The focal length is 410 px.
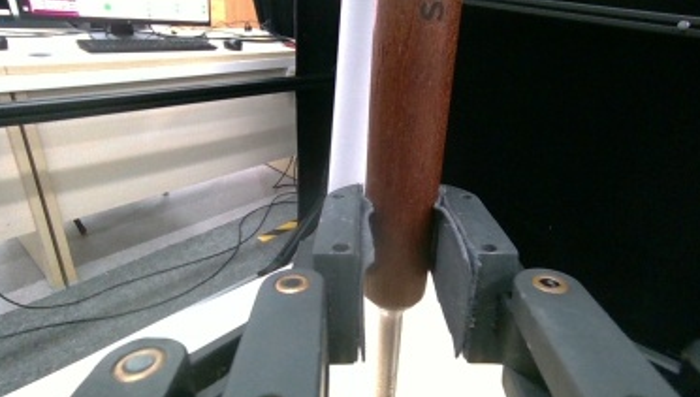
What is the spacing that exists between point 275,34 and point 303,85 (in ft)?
3.054

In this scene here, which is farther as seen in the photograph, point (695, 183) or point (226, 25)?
point (226, 25)

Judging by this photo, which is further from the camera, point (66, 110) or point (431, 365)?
point (66, 110)

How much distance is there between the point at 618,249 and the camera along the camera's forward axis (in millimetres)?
1102

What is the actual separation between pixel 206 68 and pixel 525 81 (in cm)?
106.1

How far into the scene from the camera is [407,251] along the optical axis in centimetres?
9.8

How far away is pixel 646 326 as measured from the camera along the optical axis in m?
1.127

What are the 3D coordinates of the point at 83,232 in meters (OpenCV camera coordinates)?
(-1.084, 0.138, 1.681)

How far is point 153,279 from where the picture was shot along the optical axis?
4.910ft

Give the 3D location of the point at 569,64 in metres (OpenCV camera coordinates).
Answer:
(0.568, -0.346, 1.034)

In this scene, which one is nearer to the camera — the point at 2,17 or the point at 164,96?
the point at 164,96

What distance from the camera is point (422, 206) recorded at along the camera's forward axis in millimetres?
95

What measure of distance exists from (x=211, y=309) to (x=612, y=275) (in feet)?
3.660

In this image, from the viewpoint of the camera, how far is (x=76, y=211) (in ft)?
4.402

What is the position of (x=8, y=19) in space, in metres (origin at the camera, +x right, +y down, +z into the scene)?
(-1.110, -0.582, 1.340)

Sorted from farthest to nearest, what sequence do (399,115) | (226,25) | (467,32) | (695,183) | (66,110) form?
(226,25) > (467,32) > (695,183) > (66,110) > (399,115)

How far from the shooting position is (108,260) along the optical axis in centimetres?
155.2

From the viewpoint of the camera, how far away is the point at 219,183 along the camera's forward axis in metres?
2.179

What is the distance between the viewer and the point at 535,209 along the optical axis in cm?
121.8

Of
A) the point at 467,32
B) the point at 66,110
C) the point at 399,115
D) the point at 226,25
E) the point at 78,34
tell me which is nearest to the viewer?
the point at 399,115

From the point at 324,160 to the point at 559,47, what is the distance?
827 millimetres

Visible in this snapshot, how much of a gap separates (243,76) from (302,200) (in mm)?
533

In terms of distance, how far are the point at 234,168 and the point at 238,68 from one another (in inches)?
17.02
